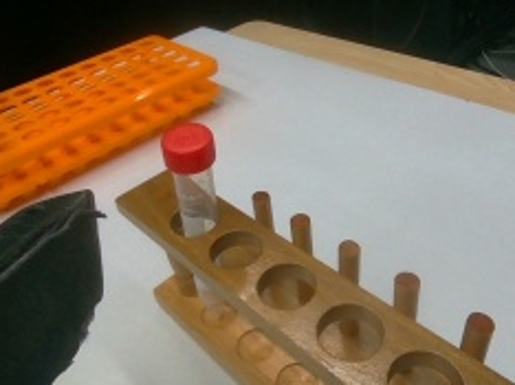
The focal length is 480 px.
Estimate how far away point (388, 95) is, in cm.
46.0
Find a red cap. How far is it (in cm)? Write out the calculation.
Location: (188, 146)
Edges: (161, 148), (214, 148)
Size in the image = 214 − 161 = 53 px
True size ≈ 2.0 cm
Depth = focal length × true size / size in the image = 480 × 2.0 / 53 = 18.1 cm
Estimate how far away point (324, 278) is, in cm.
18.1
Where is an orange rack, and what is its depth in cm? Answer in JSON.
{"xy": [56, 124], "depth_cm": 39.2}
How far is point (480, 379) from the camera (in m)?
0.144
